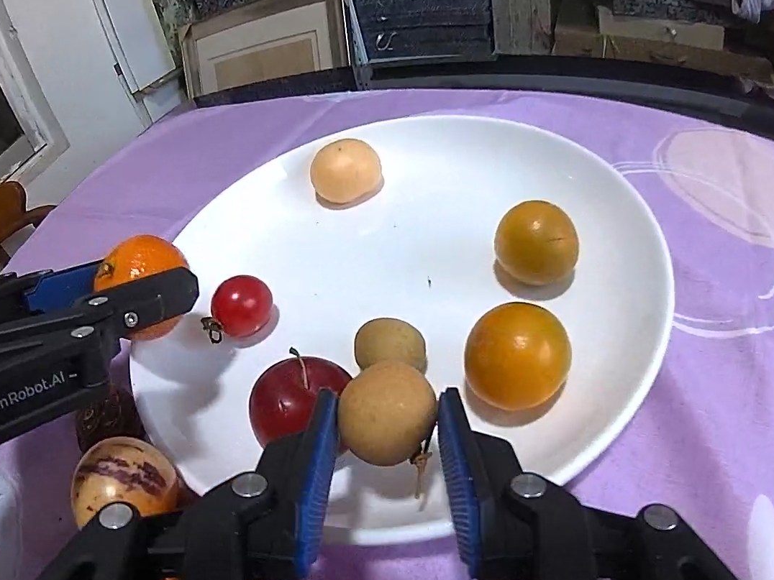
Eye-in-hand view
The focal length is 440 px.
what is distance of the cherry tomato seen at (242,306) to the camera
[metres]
0.198

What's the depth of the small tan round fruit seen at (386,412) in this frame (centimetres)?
11.0

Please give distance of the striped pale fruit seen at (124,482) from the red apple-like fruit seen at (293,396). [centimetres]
6.3

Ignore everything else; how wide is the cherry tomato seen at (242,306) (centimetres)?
3.0

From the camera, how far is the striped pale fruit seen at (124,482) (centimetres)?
10.6

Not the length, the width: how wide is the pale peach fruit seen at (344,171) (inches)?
1.8

